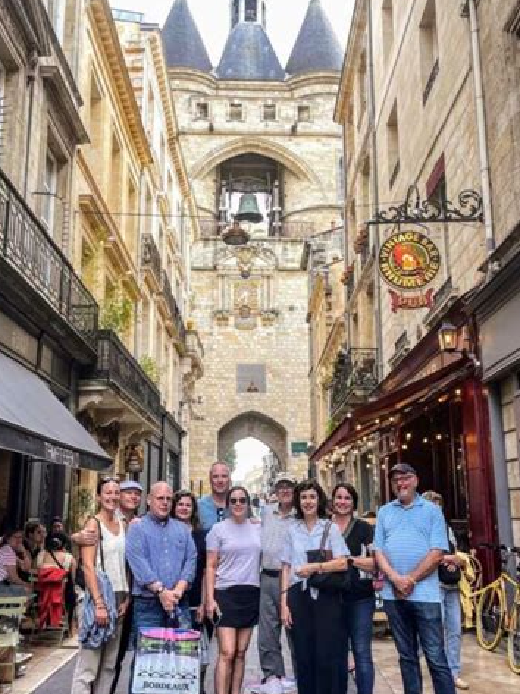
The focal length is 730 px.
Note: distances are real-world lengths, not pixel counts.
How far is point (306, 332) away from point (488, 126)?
1275 inches

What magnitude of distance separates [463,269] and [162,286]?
14836mm

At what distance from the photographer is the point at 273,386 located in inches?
1628

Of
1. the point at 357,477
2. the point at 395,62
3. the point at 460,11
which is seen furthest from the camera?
the point at 357,477

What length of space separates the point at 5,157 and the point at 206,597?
287 inches

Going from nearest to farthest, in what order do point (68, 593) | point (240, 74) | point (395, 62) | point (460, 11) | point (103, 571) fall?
1. point (103, 571)
2. point (68, 593)
3. point (460, 11)
4. point (395, 62)
5. point (240, 74)

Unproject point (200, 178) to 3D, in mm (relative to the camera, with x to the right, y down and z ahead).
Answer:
(-3645, -10311, 44398)

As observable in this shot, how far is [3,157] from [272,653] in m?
7.67

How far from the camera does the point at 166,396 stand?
1033 inches

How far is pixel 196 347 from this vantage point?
33.4 m

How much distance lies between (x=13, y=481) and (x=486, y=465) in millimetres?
6173

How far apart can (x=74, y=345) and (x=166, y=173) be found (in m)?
16.7

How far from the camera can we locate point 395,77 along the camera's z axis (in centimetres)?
1538

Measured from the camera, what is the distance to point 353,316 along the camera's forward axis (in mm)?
20634

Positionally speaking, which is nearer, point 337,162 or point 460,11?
point 460,11

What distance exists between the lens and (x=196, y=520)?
17.8 feet

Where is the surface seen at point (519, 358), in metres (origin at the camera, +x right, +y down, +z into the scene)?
(2.69, 0.12, 7.65)

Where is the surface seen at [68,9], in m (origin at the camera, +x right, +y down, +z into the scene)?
(-3.63, -6.39, 13.69)

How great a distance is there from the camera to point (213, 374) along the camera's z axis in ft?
136

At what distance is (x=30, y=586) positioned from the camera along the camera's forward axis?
788 cm

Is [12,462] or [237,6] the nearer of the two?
[12,462]

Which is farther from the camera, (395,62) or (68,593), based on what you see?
(395,62)

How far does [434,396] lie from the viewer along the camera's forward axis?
10.9m
